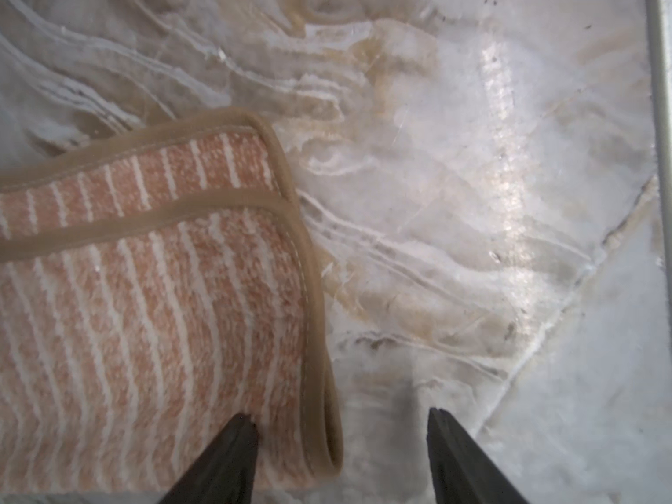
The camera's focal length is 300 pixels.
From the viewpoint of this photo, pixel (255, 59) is 0.104 m away.
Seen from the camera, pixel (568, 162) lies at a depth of 0.092 m.
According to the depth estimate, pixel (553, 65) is 0.089 m from the camera.
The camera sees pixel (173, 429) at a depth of 0.118 m.
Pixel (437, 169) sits 0.099 m from the camera.
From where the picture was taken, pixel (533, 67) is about 0.090 m away.
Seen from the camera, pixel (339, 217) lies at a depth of 0.106 m.
